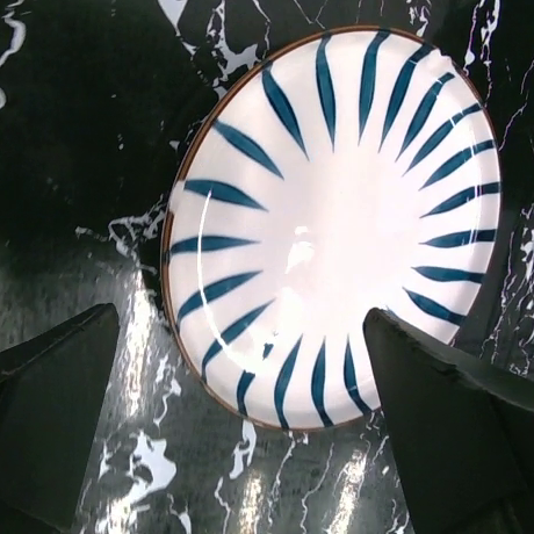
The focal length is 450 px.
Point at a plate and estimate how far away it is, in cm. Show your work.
Pixel: (334, 194)
Endpoints: (238, 411), (422, 43)
Span in the image = √((422 - 238)² + (411 - 43)²) = 411 px
True span ≈ 19.5 cm
Depth = focal length × true span / span in the image = 450 × 19.5 / 411 = 21.4 cm
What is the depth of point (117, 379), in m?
0.208
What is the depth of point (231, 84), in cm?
19.3
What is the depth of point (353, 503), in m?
0.310
